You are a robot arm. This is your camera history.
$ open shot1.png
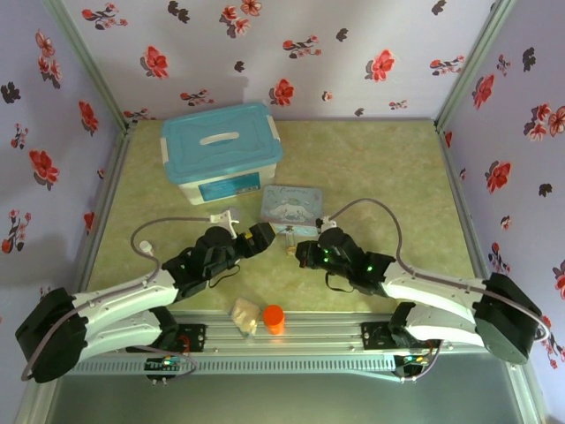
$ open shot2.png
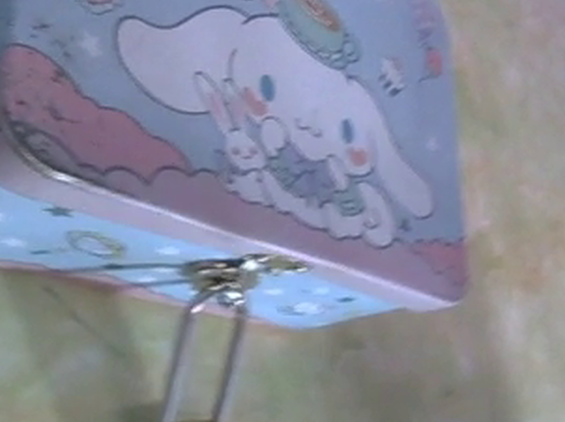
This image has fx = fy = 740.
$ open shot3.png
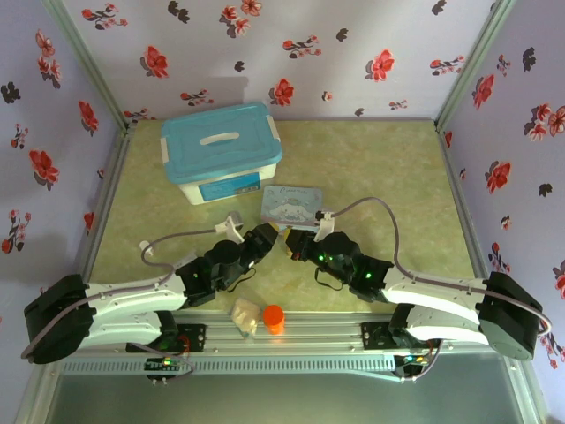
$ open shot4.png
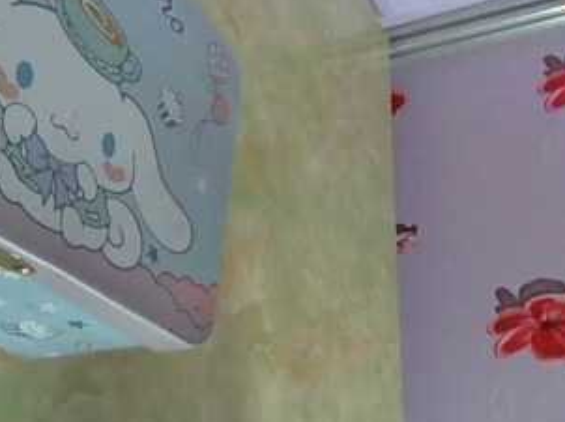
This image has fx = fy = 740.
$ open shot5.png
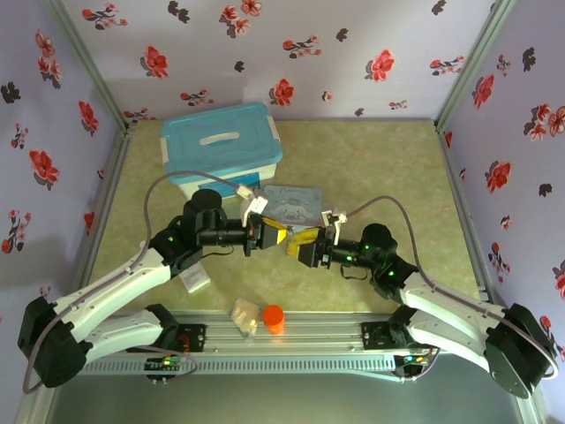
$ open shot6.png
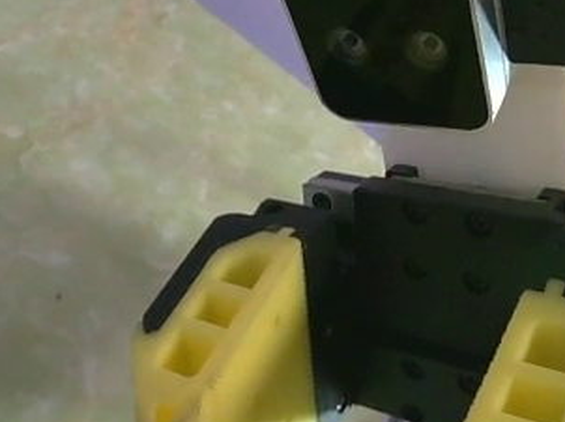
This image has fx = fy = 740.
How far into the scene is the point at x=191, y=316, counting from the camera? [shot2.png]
approximately 22.0 centimeters
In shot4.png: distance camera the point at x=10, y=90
approximately 19.5 centimeters
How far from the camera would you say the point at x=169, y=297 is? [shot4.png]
approximately 24.2 centimeters
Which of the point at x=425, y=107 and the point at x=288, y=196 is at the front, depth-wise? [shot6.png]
the point at x=425, y=107
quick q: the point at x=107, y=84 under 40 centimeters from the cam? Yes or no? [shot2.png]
yes
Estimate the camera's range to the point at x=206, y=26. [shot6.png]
approximately 65.0 centimeters
